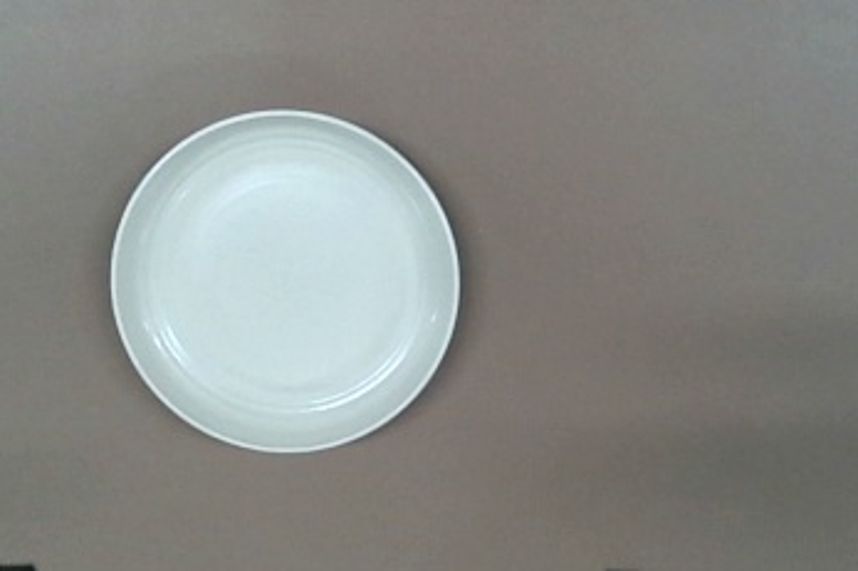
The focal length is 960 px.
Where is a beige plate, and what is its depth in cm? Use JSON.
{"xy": [288, 283], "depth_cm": 56.6}
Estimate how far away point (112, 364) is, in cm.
58.1
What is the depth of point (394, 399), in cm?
56.2
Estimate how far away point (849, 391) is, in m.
0.575
